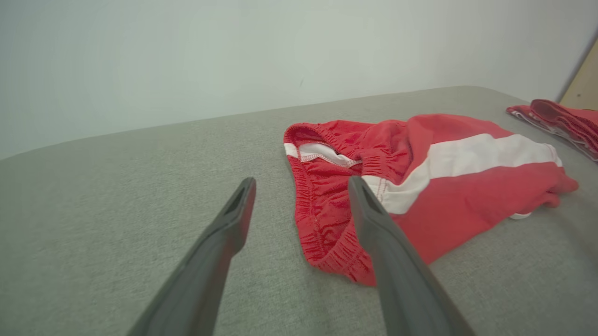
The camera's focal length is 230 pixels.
How far does the camera sit from the garment at (421, 182)? Measure in cm.
Answer:
15.8 centimeters, roughly.
Straight-line distance, the spot at pixel (114, 59) to the spot at pixel (85, 246)? Measure in cm.
Answer:
Around 42.7 centimeters, point to point.
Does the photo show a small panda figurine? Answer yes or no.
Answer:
no
